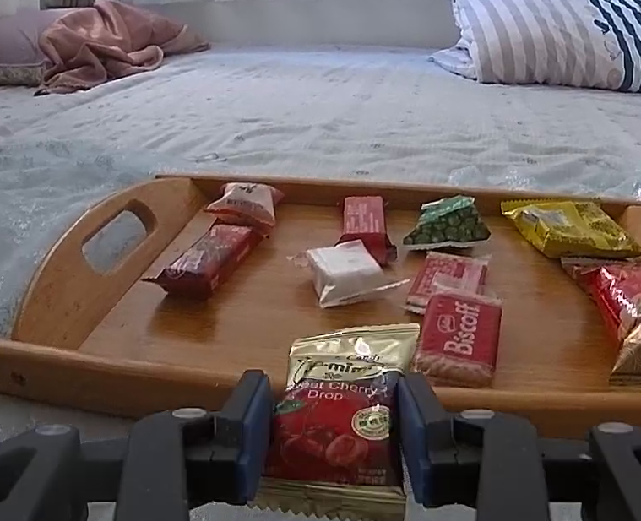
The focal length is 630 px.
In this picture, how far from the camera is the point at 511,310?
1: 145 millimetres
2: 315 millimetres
2
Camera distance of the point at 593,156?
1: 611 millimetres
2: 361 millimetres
1
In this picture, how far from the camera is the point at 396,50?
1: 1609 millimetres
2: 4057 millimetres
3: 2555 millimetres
1
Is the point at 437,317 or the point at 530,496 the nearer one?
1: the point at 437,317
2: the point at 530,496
2
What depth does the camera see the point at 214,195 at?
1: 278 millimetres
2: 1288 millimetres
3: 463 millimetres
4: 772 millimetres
3
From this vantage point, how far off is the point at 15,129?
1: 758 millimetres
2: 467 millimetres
1
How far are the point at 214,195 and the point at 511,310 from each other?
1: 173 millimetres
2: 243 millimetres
2
